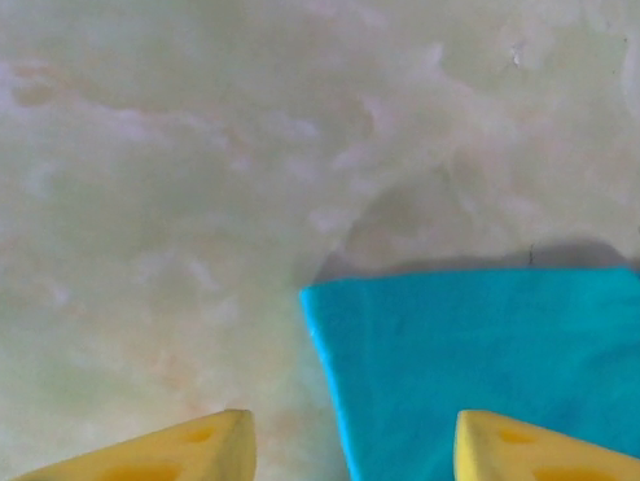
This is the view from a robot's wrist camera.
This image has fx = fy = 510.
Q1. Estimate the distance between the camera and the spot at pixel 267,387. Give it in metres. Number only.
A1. 0.128

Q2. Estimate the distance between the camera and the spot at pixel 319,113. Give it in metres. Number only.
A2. 0.127

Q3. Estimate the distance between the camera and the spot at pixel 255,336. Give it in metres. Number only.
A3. 0.126

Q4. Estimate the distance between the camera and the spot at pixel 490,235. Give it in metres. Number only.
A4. 0.143

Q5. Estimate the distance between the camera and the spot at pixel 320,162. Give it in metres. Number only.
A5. 0.128

